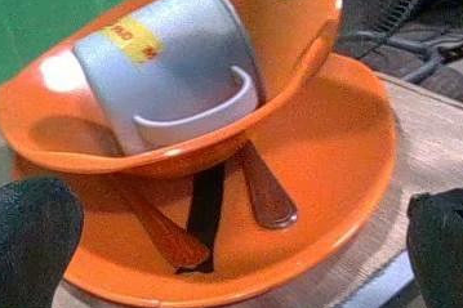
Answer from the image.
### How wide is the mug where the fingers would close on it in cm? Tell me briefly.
Around 7.6 centimeters across.

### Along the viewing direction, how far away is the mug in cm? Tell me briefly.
Approximately 24.3 centimeters.

